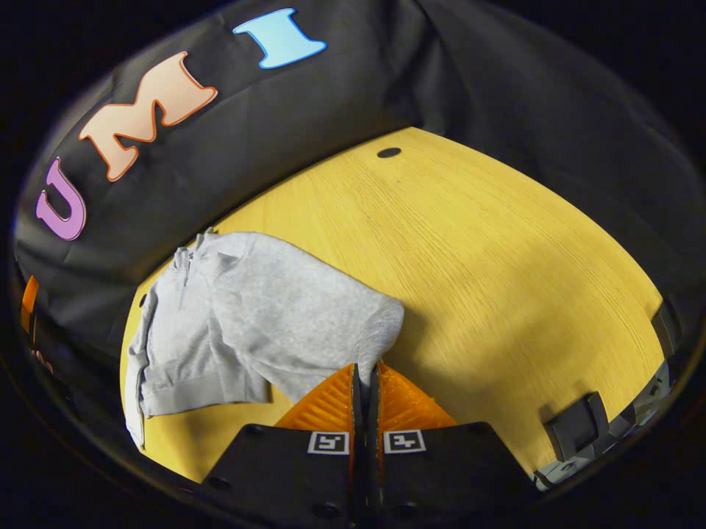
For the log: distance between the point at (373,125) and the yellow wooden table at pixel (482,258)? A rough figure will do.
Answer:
20 in.
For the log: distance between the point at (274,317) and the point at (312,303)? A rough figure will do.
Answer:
2 in.
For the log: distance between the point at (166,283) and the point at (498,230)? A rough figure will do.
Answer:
29 in.
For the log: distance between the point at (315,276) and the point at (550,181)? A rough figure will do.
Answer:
27 in.
